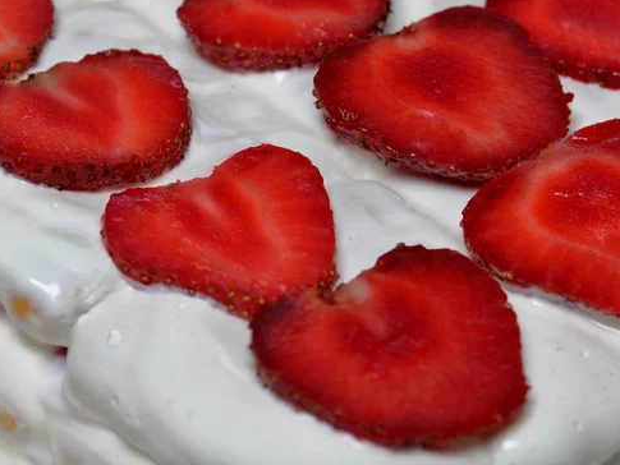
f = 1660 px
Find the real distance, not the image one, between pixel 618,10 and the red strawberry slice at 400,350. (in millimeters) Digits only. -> 83
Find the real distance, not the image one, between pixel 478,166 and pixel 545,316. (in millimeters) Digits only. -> 24
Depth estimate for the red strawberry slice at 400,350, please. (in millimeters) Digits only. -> 198
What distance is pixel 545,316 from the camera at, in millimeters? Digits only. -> 213
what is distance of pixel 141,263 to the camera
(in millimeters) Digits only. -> 210
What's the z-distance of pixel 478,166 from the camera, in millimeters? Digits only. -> 225
